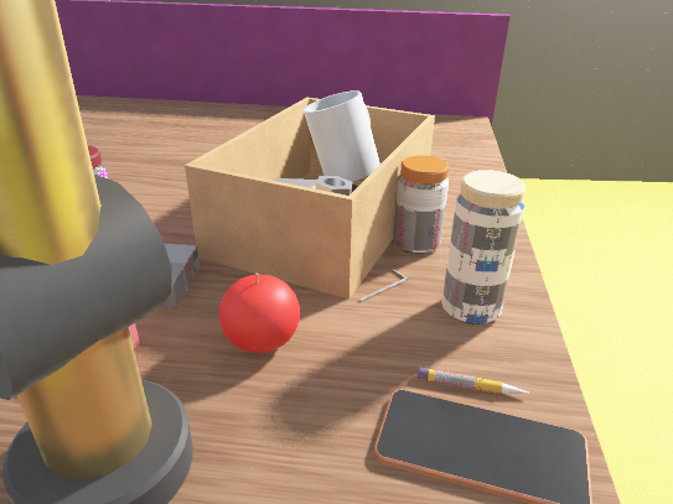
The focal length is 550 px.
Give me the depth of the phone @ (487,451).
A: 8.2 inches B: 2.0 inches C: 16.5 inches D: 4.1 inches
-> C: 16.5 inches
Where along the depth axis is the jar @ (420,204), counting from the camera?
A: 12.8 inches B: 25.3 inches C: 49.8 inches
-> B: 25.3 inches
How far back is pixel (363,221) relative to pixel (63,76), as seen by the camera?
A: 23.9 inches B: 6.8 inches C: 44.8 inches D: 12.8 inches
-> D: 12.8 inches
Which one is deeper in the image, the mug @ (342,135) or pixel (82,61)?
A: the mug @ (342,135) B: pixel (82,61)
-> B: pixel (82,61)
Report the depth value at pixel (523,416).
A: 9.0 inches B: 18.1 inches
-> B: 18.1 inches
